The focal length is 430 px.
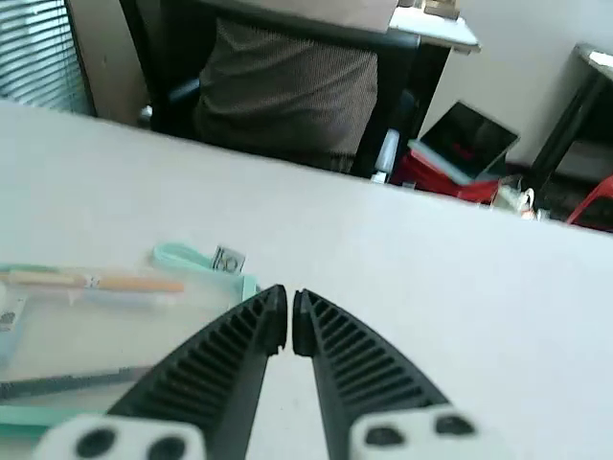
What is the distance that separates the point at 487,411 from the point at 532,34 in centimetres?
209.9

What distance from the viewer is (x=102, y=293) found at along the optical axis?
0.357 m

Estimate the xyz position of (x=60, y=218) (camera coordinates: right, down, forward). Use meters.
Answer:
(-0.243, -0.011, 0.412)

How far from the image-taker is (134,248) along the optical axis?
15.84 inches

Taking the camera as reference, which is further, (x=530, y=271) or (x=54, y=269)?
(x=530, y=271)

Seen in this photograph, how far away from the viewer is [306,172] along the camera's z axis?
57.0 cm

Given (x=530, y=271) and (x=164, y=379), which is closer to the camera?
(x=164, y=379)

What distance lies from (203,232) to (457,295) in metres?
0.269

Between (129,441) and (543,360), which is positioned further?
(543,360)

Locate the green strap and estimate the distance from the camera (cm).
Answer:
(173, 256), 40.6 cm

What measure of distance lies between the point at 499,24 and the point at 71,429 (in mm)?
2290

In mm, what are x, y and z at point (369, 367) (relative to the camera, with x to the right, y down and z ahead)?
(11, 30, 95)

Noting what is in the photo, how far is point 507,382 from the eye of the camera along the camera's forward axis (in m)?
0.376

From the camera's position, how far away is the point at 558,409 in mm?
366

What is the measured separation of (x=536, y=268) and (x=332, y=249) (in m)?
0.252

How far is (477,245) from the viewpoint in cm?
52.5

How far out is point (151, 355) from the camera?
0.324m

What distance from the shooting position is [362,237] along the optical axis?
1.600ft
